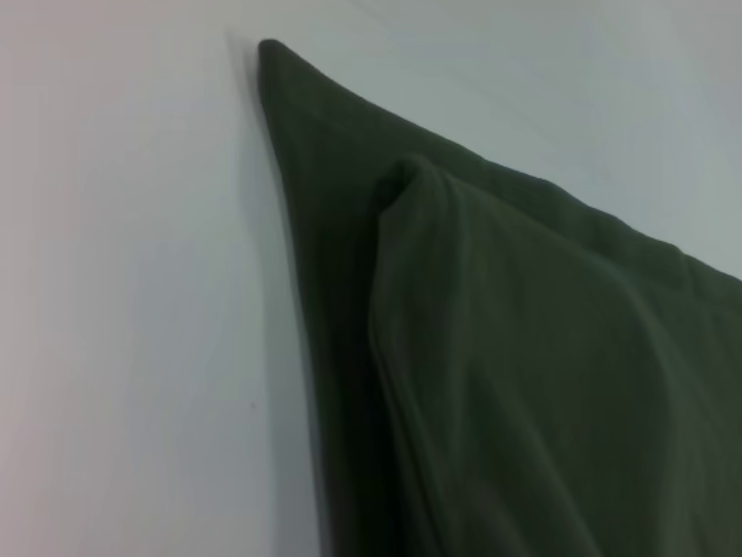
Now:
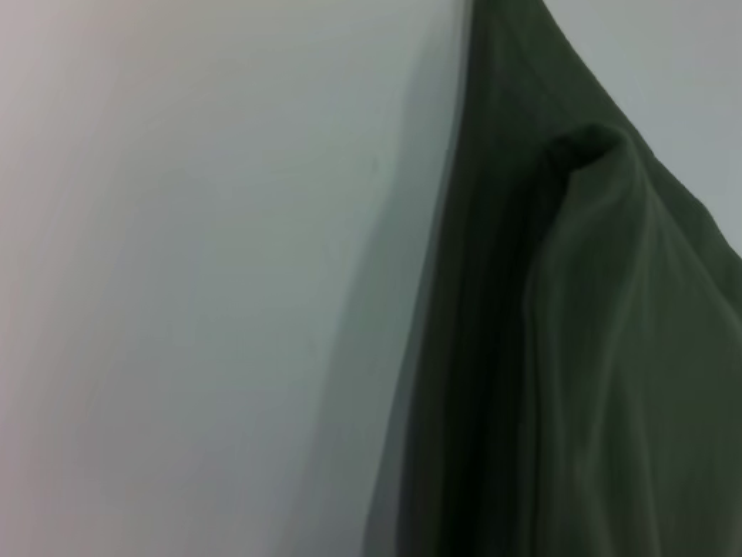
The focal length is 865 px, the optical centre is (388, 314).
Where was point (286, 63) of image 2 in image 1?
[130, 348]
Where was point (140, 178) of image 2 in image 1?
[1, 520]
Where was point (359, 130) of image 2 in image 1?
[223, 378]
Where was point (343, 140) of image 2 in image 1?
[209, 394]
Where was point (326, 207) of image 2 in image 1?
[207, 465]
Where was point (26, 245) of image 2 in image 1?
out of view
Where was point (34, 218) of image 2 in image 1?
out of view
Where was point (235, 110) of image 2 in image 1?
[87, 413]
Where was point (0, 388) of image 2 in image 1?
out of view
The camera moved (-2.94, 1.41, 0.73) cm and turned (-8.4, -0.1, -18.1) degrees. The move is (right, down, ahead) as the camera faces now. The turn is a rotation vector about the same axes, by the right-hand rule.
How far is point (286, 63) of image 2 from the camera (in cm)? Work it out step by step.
In image 1: (130, 348)
Lens distortion: small
Without the rotation = (130, 348) rotated by (8.4, 0.1, 18.1) degrees = (151, 140)
Disparity in x = 151 - 286 = -135 px
Pixels from centre = 151 - 388 = -237 px
Depth = (focal length * move right - pixels from centre * move ahead) / disparity = (865 * (-2.94) - (-237) * 0.73) / (-135) = (-2543.1 - (-173.01)) / (-135) = -2370.09 / (-135) = 17.6 cm
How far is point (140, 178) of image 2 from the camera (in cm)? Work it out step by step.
In image 1: (1, 520)
Lens distortion: small
Without the rotation = (1, 520) rotated by (8.4, 0.1, 18.1) degrees = (-17, 264)
Disparity in x = -17 - 140 = -157 px
Pixels from centre = -17 - 388 = -405 px
Depth = (focal length * move right - pixels from centre * move ahead) / disparity = (865 * (-2.94) - (-405) * 0.73) / (-157) = (-2543.1 - (-295.65)) / (-157) = -2247.45 / (-157) = 14.3 cm
